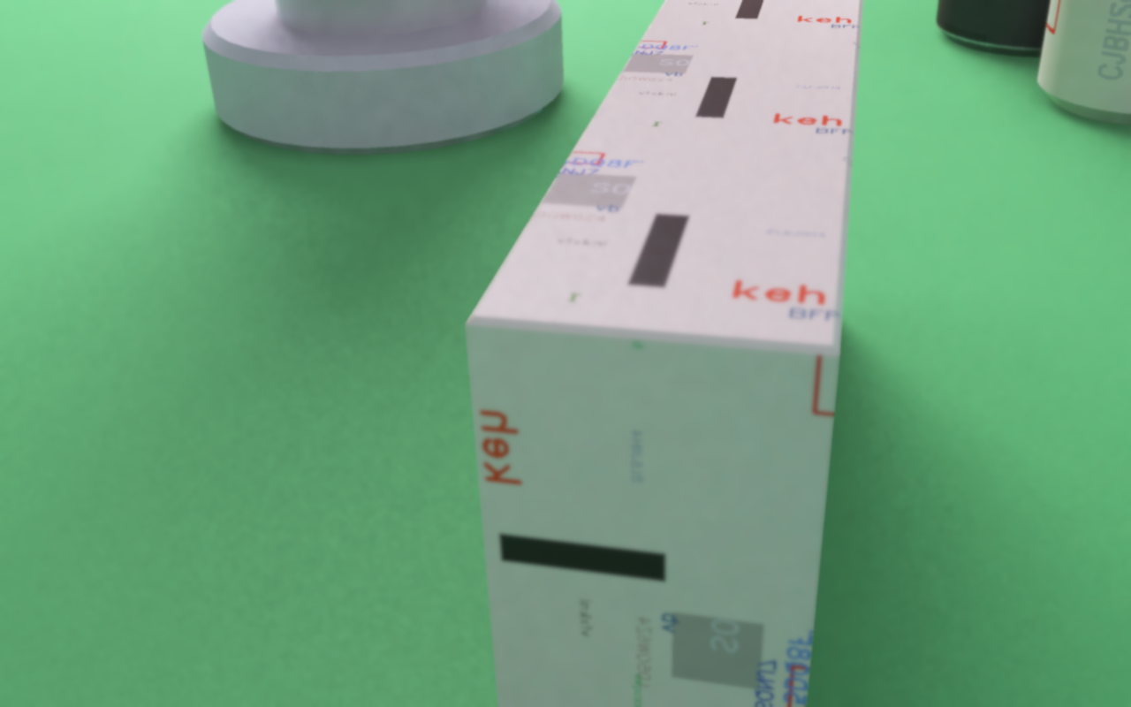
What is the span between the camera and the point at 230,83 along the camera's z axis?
423 millimetres

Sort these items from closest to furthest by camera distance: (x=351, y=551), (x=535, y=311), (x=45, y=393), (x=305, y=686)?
1. (x=535, y=311)
2. (x=305, y=686)
3. (x=351, y=551)
4. (x=45, y=393)

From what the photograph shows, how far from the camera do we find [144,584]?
0.225m

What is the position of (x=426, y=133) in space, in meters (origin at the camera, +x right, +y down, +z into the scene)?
(-0.048, -0.076, 0.413)

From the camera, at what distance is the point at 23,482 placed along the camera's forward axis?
0.836 ft

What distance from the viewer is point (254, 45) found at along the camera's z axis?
415 millimetres

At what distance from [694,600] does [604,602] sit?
0.011 meters

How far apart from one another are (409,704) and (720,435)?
9.4 cm

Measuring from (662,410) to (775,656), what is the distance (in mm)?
36

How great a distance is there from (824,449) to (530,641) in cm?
4.8

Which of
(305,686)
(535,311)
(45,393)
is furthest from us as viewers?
(45,393)

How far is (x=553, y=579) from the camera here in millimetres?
146

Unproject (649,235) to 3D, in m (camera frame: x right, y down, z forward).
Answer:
(0.010, -0.014, 0.146)

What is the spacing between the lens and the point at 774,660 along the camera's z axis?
144mm

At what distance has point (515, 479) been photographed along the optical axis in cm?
13.9

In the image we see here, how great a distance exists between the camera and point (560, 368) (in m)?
0.130

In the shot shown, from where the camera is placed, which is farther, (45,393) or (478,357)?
(45,393)

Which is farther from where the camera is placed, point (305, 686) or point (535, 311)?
point (305, 686)

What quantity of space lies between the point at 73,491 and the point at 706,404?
17.3 cm

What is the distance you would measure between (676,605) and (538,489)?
2.2cm

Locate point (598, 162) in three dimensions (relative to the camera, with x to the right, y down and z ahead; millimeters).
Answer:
(5, -27, 168)

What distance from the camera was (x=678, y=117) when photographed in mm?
183
